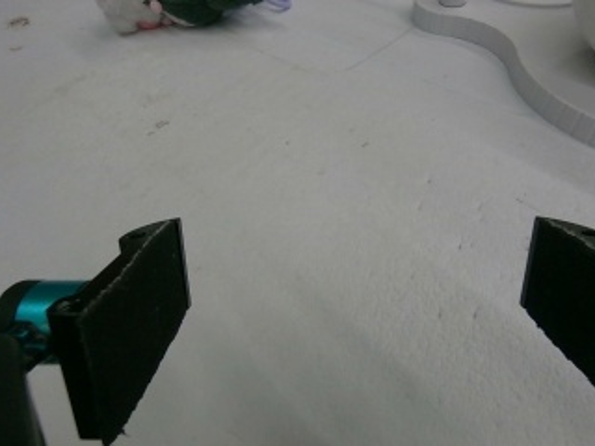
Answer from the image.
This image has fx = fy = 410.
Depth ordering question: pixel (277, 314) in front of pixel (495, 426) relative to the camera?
no

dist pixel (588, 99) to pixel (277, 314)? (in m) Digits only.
0.204

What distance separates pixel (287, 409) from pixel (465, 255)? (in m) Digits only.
0.098

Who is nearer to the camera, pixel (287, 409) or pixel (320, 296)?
pixel (287, 409)

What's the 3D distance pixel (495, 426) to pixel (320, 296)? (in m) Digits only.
0.077

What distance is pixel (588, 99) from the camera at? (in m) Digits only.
0.215

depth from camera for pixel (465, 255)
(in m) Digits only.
0.174

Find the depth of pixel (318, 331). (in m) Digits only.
0.158

